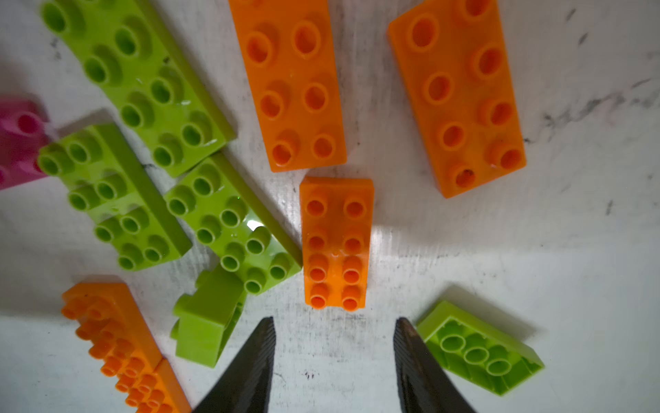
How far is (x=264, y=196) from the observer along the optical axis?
11.6 cm

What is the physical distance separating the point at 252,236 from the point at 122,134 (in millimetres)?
70

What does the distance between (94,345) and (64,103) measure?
0.133m

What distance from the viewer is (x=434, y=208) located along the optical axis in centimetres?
11.4

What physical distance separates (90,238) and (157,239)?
5.1cm

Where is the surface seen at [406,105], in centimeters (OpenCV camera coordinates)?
(3.0, -3.8, 9.8)

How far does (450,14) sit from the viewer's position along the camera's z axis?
0.250ft

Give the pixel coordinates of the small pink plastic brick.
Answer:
[17, 143]

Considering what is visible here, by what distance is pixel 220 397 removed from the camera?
6.3 cm

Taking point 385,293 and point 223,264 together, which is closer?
point 223,264

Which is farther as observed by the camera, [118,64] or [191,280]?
[191,280]

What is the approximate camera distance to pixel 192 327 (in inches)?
4.02

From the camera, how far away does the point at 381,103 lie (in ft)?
0.322

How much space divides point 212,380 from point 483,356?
0.598 ft

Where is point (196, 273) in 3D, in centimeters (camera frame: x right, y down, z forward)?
(-8.1, 3.9, 13.3)

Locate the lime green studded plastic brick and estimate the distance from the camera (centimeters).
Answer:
[114, 200], 10.1 centimeters

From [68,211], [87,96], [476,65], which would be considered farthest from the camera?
[68,211]

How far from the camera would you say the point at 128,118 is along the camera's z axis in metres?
0.089

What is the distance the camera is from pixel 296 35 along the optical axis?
78mm
